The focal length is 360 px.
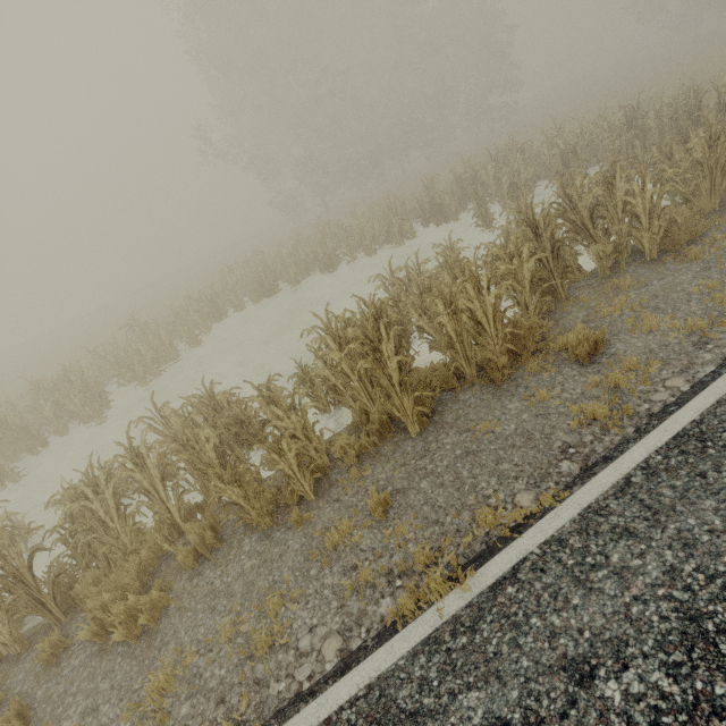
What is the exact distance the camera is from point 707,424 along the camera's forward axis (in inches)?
139

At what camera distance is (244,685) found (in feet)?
11.1

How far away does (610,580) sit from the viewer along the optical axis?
278 centimetres

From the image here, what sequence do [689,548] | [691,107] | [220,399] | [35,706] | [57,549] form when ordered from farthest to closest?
[691,107] → [57,549] → [220,399] → [35,706] → [689,548]

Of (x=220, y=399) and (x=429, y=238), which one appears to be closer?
(x=220, y=399)

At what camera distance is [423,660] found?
2.85 metres

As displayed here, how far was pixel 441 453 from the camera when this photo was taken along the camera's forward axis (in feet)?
15.7

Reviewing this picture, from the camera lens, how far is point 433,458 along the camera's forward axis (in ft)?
15.6

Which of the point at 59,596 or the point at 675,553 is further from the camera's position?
the point at 59,596

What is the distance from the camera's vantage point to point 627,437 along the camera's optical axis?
3869 millimetres

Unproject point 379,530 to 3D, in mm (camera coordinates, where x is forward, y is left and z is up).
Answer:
(4180, -189, -1927)

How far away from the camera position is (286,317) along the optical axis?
51.4 feet

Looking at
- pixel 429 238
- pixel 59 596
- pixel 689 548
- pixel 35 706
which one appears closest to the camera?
pixel 689 548

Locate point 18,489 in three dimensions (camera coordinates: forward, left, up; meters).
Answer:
(10.69, 10.14, -3.72)

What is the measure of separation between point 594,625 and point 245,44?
1356 inches

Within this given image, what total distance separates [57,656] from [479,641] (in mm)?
5151

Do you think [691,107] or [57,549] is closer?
[57,549]

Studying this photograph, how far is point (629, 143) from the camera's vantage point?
11.2 meters

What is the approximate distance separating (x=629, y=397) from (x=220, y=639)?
17.5ft

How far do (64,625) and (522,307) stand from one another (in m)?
8.25
